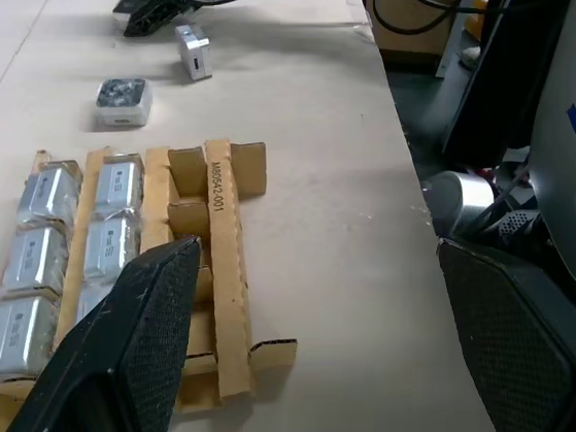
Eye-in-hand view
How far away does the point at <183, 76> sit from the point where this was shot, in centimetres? 39.5 cm
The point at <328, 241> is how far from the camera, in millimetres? 289 mm
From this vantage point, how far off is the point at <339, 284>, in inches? 10.6 in
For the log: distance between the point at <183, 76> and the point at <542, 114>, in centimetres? 30.5 cm
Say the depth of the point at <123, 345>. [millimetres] 60 mm
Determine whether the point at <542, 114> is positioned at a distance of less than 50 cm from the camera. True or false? True
